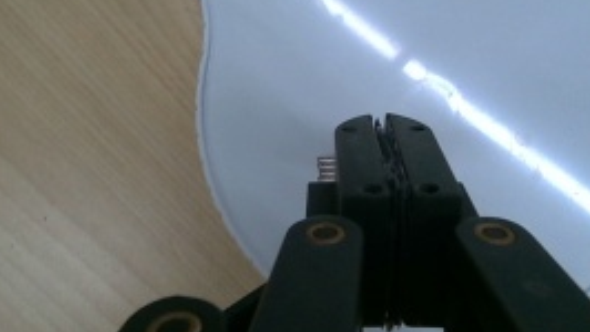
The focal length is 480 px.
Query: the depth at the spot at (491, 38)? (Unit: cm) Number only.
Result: 16.4
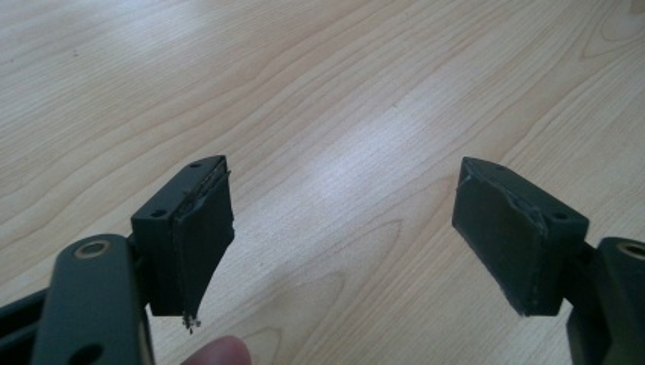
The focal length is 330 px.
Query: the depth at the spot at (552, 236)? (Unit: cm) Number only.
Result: 7.1
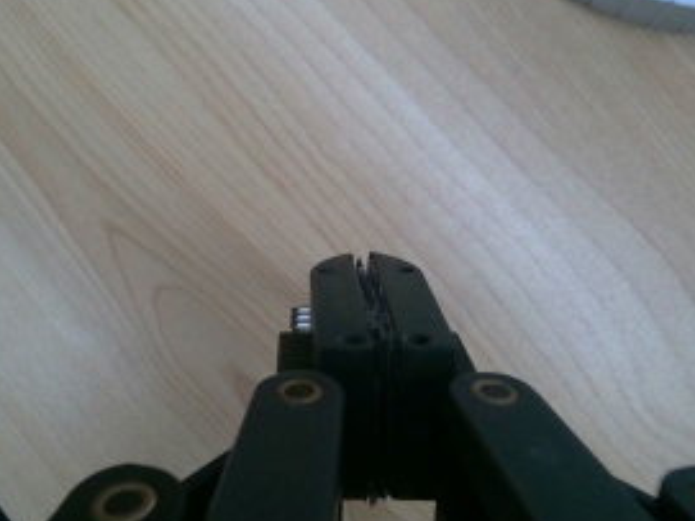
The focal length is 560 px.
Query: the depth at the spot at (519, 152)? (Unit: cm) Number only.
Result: 19.3
